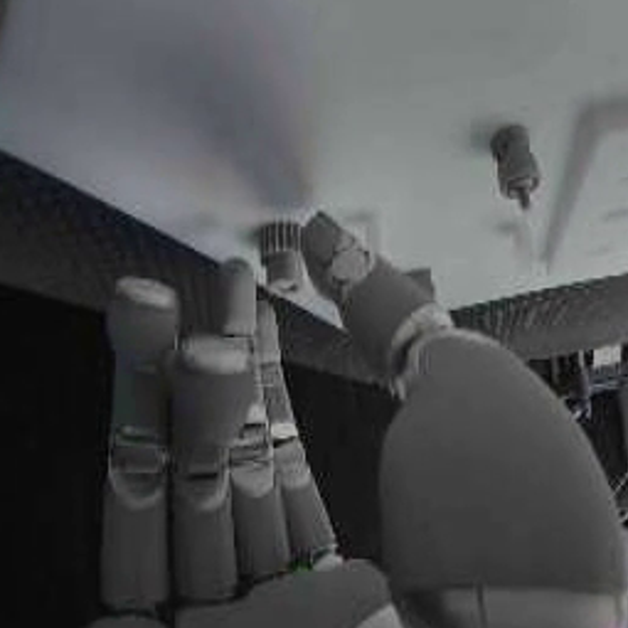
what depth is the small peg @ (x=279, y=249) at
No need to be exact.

The depth is 13 centimetres.

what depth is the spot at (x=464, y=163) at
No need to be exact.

The depth is 11 centimetres.

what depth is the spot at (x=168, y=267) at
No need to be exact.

The depth is 17 centimetres.

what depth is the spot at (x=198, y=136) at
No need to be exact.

The depth is 9 centimetres.

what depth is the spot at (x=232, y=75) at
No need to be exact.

The depth is 8 centimetres.

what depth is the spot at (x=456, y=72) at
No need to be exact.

The depth is 8 centimetres.

